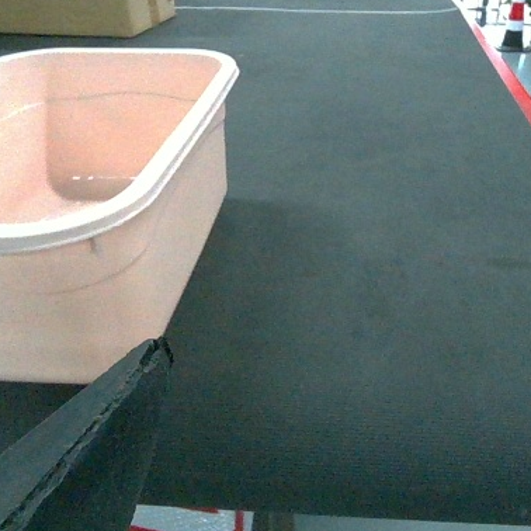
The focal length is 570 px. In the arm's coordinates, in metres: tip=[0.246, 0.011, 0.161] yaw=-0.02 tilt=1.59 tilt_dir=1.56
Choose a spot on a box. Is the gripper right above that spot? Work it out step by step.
Box: pixel (38, 285)
Spot straight below the gripper: below the image
Offset right in the image ≈ -0.176 m
Offset up in the image ≈ 0.170 m
Image right, in the arm's axes = (cos(yaw), sin(yaw)) = (cos(-0.02), sin(-0.02)) = (1.000, -0.020)
Image up, in the arm's axes = (-sin(yaw), cos(yaw)) = (0.020, 1.000)
Move = offset right * image right + offset up * image up = -0.176 * (1.000, -0.020) + 0.170 * (0.020, 1.000) = (-0.173, 0.174) m
Goal = tip + move = (0.246, 0.011) + (-0.173, 0.174) = (0.073, 0.185) m
Length of the move = sqrt((-0.173)^2 + 0.174^2) = 0.245 m
Lined up (within 0.02 m)? 0.245 >= 0.02, so no
